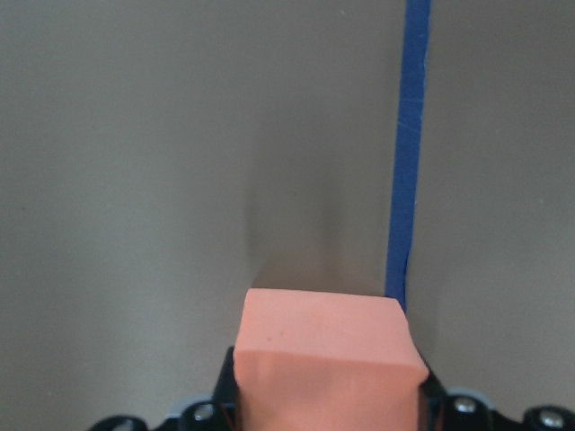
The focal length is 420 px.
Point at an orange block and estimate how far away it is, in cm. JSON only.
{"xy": [326, 361], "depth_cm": 12.4}
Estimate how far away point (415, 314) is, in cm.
17.9
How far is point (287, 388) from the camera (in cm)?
12.5
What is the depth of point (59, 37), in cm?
16.1
